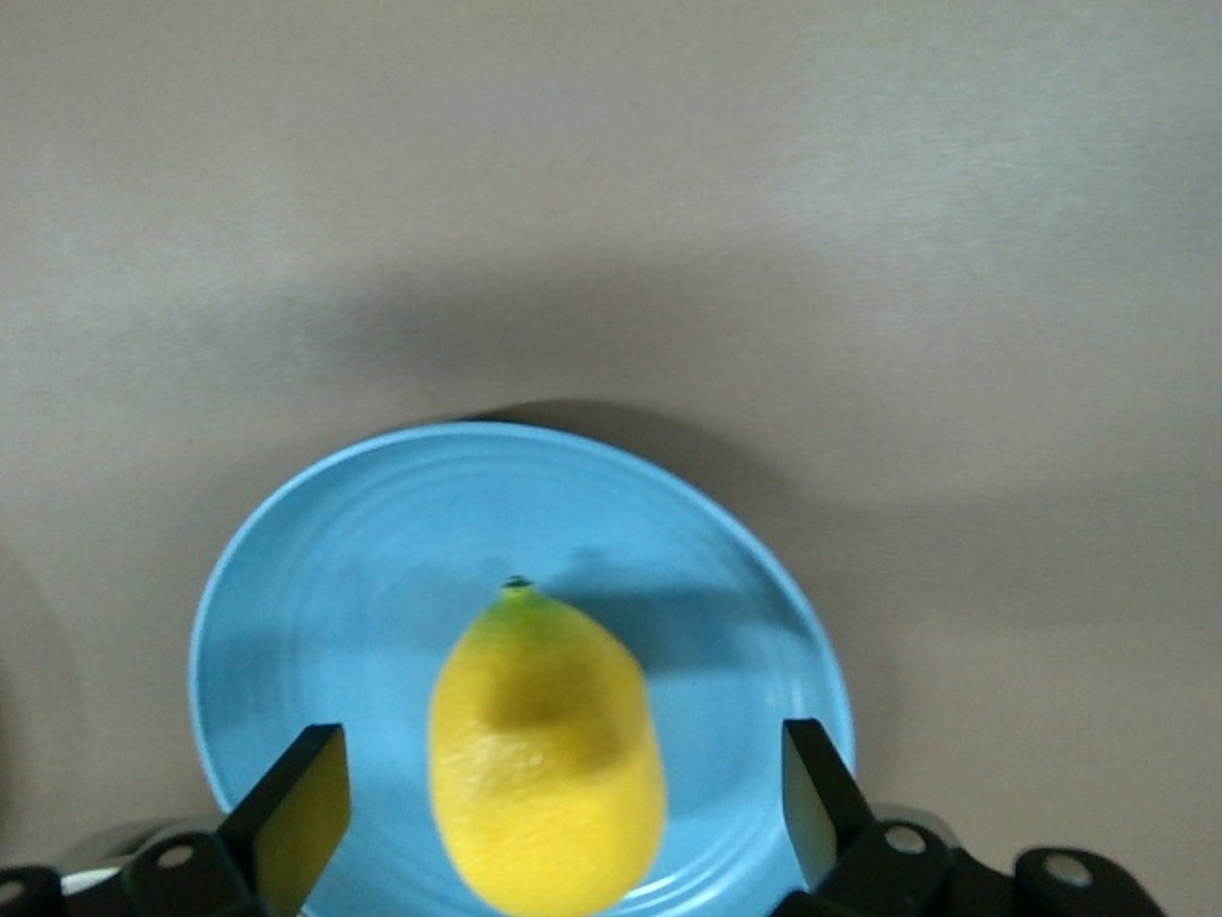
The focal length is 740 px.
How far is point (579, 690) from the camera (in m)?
0.181
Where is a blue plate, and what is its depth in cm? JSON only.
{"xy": [340, 597], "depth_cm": 23.0}
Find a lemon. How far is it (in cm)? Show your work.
Pixel: (545, 763)
Opposite edges: (430, 746), (657, 746)
Size in the image = 657 − 430 = 227 px
Physical size ≈ 5.8 cm
Depth = focal length × physical size / size in the image = 740 × 5.8 / 227 = 18.9 cm
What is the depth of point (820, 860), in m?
0.121
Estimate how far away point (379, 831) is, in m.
0.251
